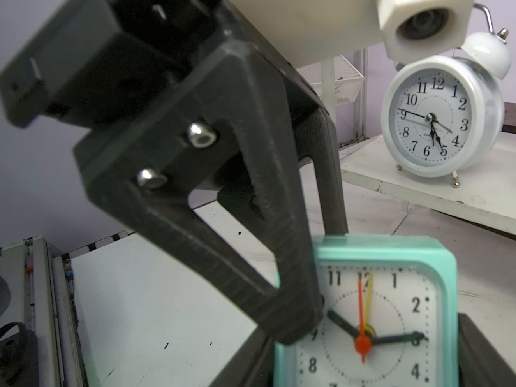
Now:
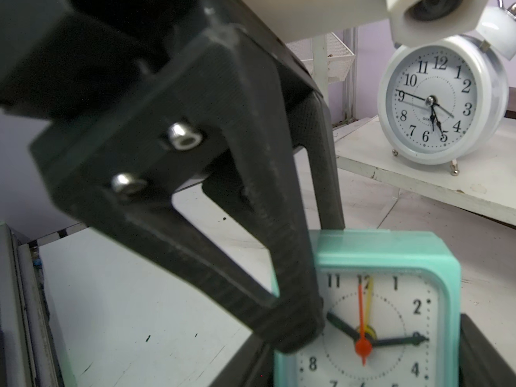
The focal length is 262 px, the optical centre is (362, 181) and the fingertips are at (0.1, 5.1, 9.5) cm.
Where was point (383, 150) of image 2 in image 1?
[388, 165]
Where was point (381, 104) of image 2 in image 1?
[384, 121]
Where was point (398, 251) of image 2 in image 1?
[396, 246]
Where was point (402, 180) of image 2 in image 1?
[406, 192]
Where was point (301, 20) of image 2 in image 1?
[308, 46]
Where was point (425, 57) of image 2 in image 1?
[424, 78]
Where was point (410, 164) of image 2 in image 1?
[413, 177]
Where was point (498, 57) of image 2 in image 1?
[492, 77]
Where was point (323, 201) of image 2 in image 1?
[327, 207]
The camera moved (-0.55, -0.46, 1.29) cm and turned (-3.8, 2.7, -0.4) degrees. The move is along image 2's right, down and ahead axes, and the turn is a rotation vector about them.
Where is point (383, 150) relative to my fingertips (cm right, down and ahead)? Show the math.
Match in image 1: (388, 165)
Lens distortion: small
With the camera's turn undone = (388, 165) rotated by (3.8, -2.7, 0.4) degrees = (376, 148)
Disparity in x = 376 - 383 = -7 px, too small to triangulate
Depth by eye ≈ 22.7 cm
Right of the camera ≈ 1.9 cm
Down from the camera ≈ -2.5 cm
From the fingertips = (right, down, depth) - fingertips = (1.9, -2.5, 22.7) - (0.1, 5.1, 9.5) = (1.8, -7.6, 13.2) cm
Would closing now pinch that exact spot? no
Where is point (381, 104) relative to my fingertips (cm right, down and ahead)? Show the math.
Match in image 1: (384, 121)
Lens distortion: small
With the camera's turn undone = (384, 121) rotated by (3.8, -2.7, 0.4) degrees = (372, 103)
Disparity in x = 372 - 381 = -9 px, too small to triangulate
Depth by eye ≈ 19.4 cm
Right of the camera ≈ 1.4 cm
Down from the camera ≈ -5.3 cm
From the fingertips = (right, down, depth) - fingertips = (1.4, -5.3, 19.4) - (0.1, 5.1, 9.5) = (1.3, -10.4, 9.9) cm
Would closing now pinch that exact spot? no
